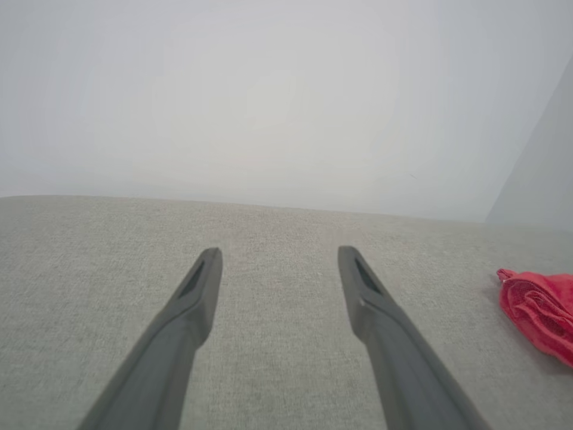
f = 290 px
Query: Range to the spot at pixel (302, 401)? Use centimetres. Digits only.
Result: 18.3
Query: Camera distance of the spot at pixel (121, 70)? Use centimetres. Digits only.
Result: 48.0
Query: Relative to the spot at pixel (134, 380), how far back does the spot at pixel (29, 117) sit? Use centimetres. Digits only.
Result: 43.1
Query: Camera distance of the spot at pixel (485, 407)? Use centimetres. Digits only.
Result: 19.4
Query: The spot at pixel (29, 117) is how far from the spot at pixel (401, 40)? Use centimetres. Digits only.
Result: 66.2
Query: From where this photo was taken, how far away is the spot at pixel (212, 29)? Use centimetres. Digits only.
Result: 46.9
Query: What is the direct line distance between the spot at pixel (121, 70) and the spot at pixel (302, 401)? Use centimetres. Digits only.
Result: 54.7
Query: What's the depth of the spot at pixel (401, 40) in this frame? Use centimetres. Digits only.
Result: 51.8
